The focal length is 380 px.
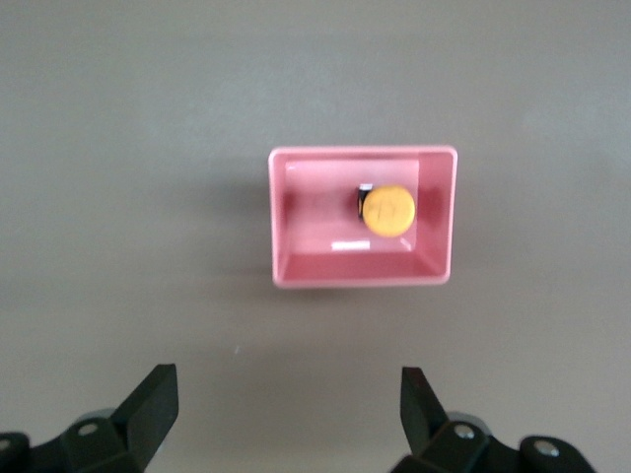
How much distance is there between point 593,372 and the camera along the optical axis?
419 mm

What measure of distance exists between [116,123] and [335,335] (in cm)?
29.2

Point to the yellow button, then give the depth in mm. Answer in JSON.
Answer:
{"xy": [386, 212], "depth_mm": 289}

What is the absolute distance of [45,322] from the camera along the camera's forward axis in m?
0.38

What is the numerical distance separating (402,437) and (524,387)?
145 mm

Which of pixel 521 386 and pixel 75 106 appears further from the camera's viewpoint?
pixel 521 386

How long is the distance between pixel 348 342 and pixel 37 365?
31.9 cm

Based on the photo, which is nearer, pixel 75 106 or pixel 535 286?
pixel 75 106

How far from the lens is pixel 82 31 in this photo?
12.84 inches

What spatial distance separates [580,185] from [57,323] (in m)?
0.54

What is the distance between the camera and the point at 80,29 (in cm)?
32.6

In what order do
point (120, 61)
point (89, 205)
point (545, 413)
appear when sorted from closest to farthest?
point (120, 61)
point (89, 205)
point (545, 413)

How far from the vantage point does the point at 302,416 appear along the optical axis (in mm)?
413

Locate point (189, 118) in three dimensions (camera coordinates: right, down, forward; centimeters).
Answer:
(-11.7, -10.8, 34.5)

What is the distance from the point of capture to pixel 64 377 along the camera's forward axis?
0.39m

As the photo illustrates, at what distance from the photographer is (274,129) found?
0.35m

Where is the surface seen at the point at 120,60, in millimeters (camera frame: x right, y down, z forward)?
(-174, -156, 333)

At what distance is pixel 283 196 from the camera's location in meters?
0.34

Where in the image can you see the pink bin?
[281,218]
